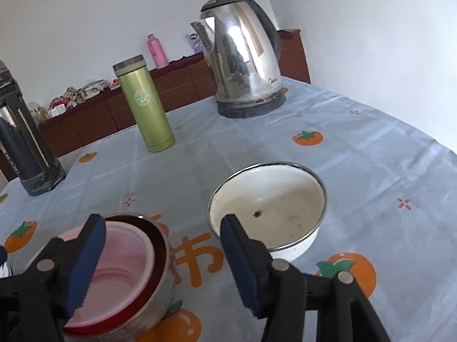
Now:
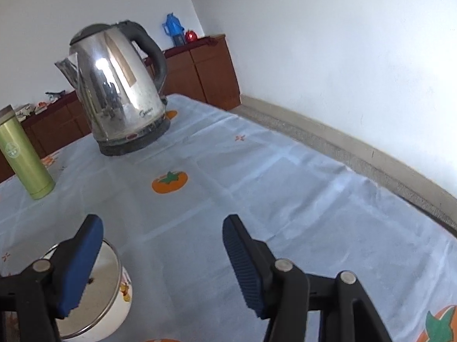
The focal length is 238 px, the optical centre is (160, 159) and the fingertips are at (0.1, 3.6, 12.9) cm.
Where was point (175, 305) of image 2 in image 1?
[347, 227]
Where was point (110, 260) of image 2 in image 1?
[309, 183]
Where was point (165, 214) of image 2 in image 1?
[315, 160]
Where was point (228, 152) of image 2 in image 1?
[349, 121]
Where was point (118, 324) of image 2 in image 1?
[308, 245]
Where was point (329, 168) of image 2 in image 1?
[426, 139]
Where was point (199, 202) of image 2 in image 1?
[341, 152]
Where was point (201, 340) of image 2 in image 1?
[373, 251]
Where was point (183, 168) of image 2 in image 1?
[316, 129]
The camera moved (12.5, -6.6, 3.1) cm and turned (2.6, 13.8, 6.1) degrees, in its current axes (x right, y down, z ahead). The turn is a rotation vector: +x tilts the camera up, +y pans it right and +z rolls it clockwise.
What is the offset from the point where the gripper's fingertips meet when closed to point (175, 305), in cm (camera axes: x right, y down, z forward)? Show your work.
Match in image 1: (347, 227)
Lens distortion: too large to triangulate
Estimated depth ~ 16.8 cm
Right of the camera ~ 1.2 cm
Down from the camera ~ 12.1 cm
Offset = (right, down, depth) - fingertips = (1.2, 12.1, 16.8) - (0.1, 3.6, 12.9) = (1.1, 8.5, 3.9) cm
Between the fingers? no
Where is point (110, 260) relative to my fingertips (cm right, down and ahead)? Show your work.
Match in image 1: (309, 183)
Lens distortion: too large to triangulate
Estimated depth ~ 17.8 cm
Right of the camera ~ -4.1 cm
Down from the camera ~ 8.2 cm
Offset = (right, down, depth) - fingertips = (-4.1, 8.2, 17.8) - (0.1, 3.6, 12.9) = (-4.2, 4.6, 4.9) cm
Between the fingers? no
